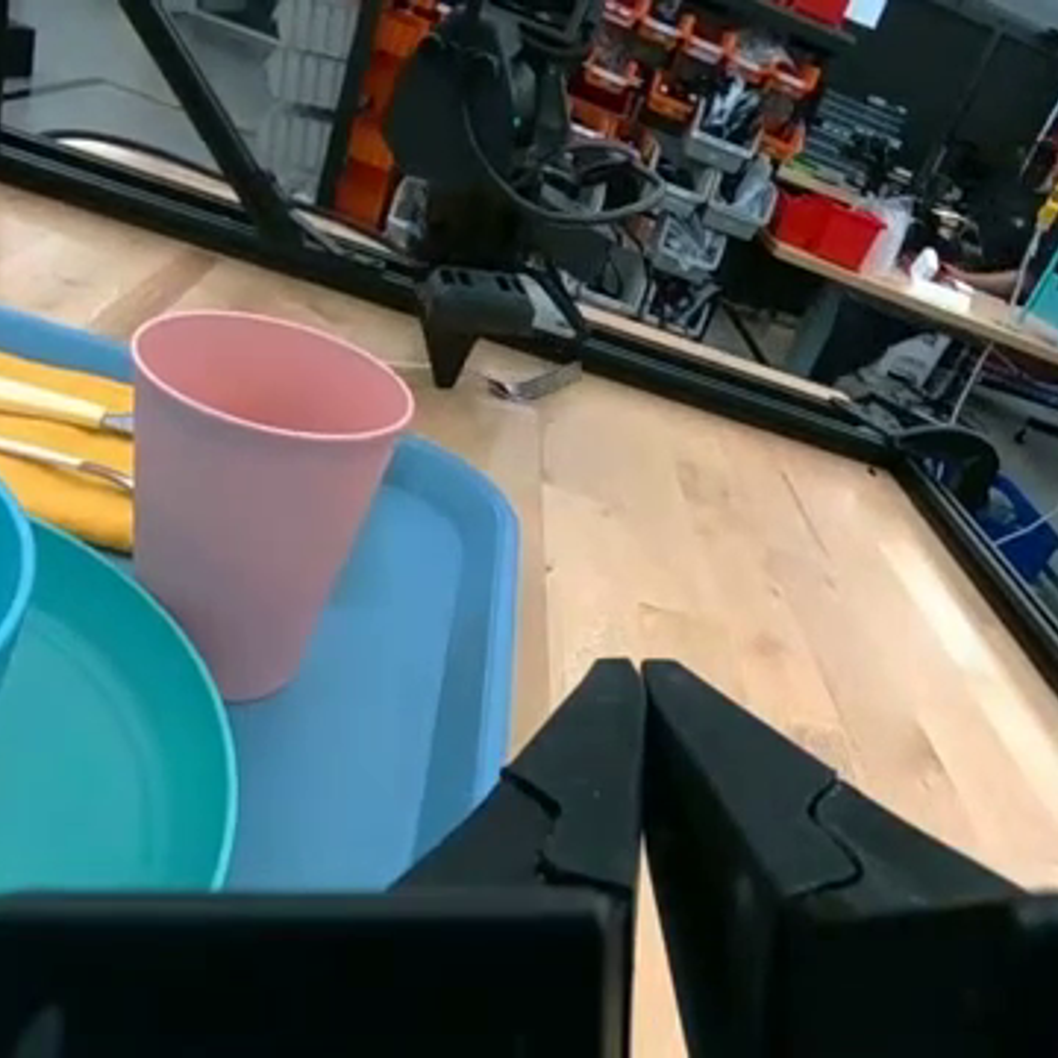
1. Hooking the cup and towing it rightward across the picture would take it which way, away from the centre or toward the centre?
Toward the centre
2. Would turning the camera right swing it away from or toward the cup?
Away from
